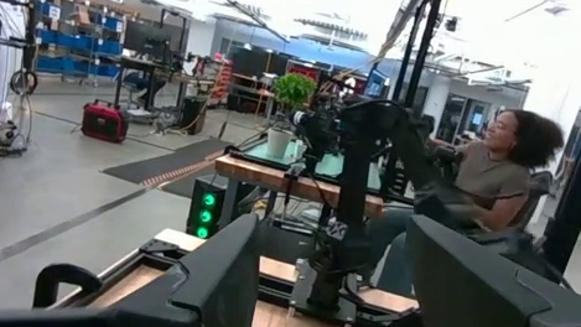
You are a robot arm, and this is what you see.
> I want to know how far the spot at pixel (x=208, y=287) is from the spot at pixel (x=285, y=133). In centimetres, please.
It's about 202.6 cm.
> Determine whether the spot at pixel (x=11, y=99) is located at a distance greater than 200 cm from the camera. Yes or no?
yes
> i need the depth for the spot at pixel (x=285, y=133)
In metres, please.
About 2.085 m from the camera.
